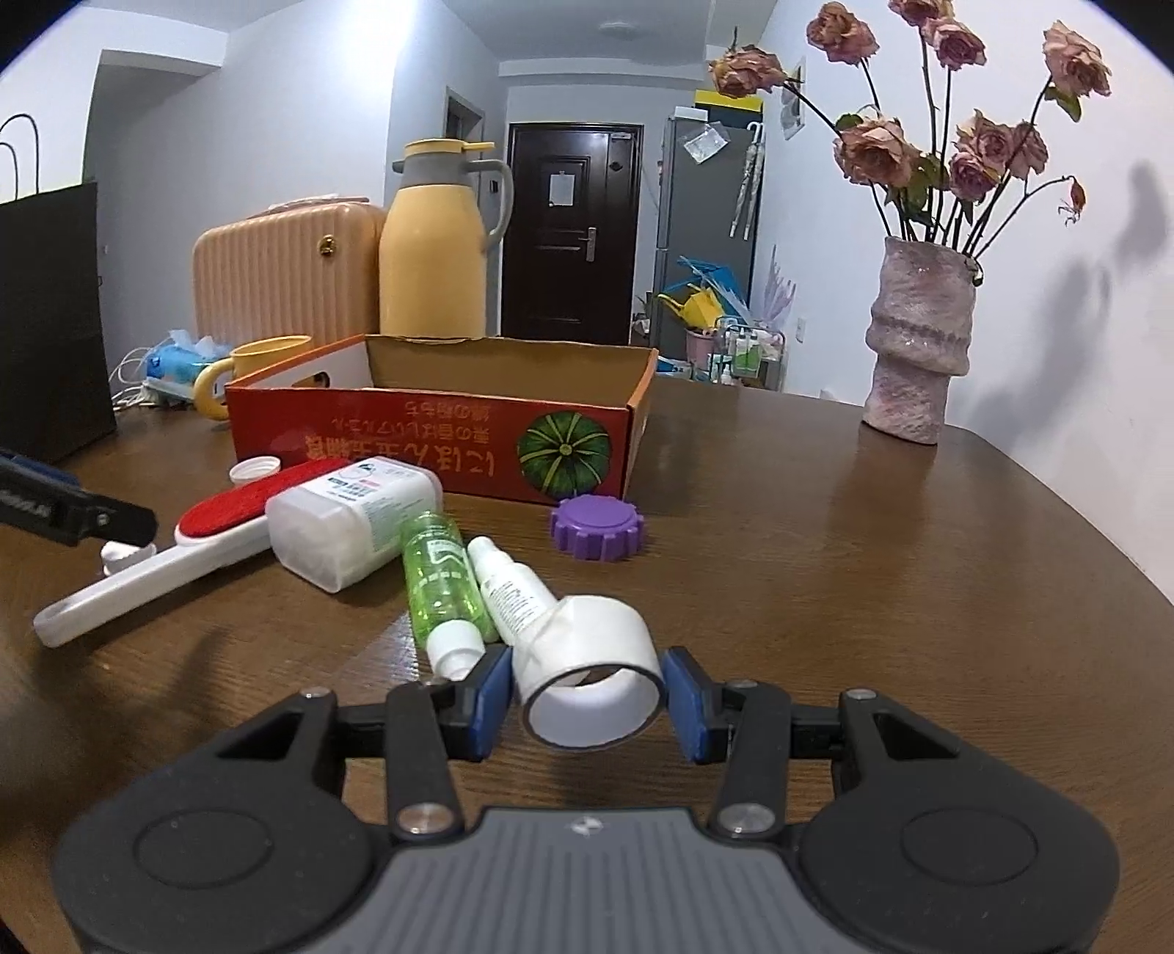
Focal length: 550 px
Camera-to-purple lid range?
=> 30.1 centimetres
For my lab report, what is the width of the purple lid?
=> 5.1 centimetres
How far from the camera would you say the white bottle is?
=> 22.7 centimetres
